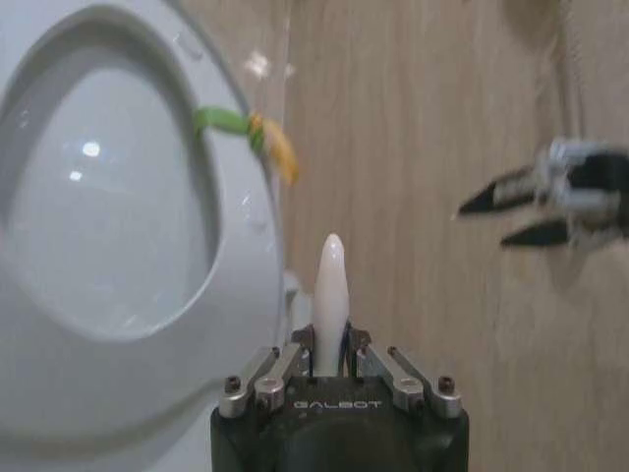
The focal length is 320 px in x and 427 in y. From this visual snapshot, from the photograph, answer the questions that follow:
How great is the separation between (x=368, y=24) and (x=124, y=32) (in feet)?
2.096

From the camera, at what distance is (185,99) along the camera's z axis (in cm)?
44.6

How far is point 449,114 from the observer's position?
64.6 centimetres

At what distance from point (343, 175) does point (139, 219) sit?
52.9 centimetres

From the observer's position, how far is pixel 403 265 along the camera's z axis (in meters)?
0.655

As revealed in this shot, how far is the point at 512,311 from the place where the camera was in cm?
50.5

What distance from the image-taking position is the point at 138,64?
43.6 centimetres

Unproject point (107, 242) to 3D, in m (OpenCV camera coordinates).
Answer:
(-0.233, 0.004, 0.355)

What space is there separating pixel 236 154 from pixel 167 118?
0.336ft

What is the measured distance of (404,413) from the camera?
0.115 meters

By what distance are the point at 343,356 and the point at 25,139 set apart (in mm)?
365

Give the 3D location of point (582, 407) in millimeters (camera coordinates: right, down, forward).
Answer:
(365, 174, 427)

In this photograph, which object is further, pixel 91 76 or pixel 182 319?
pixel 91 76

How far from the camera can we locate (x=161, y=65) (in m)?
0.447

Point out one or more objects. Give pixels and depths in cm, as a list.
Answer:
- brush (331, 285): 18.2 cm

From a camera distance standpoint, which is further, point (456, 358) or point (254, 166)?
point (456, 358)

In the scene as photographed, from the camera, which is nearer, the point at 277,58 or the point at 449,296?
the point at 449,296

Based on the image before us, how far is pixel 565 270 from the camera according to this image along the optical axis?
47.0cm
